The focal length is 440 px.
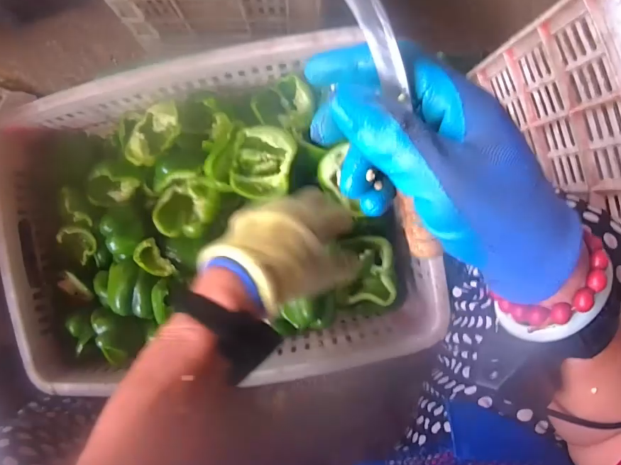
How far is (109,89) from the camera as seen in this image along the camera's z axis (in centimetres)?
43.3

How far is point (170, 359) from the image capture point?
0.986 feet

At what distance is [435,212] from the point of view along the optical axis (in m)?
0.171

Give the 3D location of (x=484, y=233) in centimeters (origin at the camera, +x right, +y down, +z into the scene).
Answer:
(7.0, 0.2, 16.8)

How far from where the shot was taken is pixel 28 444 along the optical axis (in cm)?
30.7

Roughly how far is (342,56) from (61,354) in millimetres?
503

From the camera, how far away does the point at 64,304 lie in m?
0.499

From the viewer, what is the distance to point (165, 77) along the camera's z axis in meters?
0.433

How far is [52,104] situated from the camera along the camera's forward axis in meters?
0.431

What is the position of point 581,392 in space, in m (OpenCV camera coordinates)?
(0.176, 0.110, 0.231)

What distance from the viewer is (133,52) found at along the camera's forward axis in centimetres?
69.4

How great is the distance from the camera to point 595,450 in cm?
24.4

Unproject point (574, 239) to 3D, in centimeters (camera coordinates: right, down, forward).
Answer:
(12.1, 0.7, 17.4)
